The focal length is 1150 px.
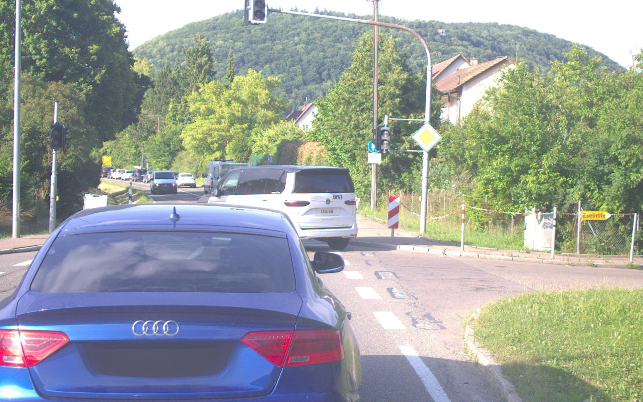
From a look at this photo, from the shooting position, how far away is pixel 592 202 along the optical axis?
27544 millimetres

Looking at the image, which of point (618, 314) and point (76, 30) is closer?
point (618, 314)

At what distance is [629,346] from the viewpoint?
34.2 ft

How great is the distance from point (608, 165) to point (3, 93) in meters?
35.5

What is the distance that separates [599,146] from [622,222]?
1884 mm

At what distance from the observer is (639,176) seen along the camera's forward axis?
88.4 ft

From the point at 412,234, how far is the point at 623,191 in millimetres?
6371

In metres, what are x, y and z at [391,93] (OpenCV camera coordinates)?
(3.33, -4.72, 52.65)

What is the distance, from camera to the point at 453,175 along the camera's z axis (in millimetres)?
45135

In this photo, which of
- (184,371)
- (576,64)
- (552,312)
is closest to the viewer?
(184,371)

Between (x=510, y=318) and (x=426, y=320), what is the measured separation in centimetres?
116

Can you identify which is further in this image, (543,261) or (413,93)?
(413,93)

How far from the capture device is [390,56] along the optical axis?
5391cm

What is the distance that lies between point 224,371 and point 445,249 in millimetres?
21204

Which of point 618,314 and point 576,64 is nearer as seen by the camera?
point 618,314

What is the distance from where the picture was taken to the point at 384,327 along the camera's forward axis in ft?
40.0

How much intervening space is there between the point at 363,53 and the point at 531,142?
27.4 meters

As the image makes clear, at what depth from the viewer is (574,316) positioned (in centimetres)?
1236

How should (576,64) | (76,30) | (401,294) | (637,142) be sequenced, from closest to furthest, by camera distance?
(401,294), (637,142), (576,64), (76,30)

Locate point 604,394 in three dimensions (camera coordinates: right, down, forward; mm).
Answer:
(2022, 1390, 8125)

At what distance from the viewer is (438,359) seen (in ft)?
33.0

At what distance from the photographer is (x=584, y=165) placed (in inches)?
1103

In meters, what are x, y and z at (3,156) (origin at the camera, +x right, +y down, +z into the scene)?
(-10.87, -1.39, 39.49)
